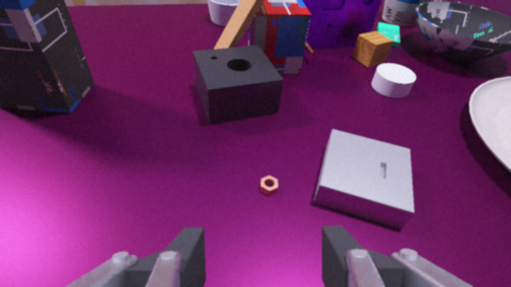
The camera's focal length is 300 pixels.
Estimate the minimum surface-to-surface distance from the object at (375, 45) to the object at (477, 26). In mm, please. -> 57
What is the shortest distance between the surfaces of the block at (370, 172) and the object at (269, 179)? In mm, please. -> 29
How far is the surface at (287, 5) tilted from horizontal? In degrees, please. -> 0
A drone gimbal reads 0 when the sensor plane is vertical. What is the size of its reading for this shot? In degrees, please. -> 44
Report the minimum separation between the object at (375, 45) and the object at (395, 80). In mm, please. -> 27
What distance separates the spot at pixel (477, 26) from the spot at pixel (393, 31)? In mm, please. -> 124
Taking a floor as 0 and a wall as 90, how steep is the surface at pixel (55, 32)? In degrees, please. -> 90
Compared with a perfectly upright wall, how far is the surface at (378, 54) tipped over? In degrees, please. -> 0
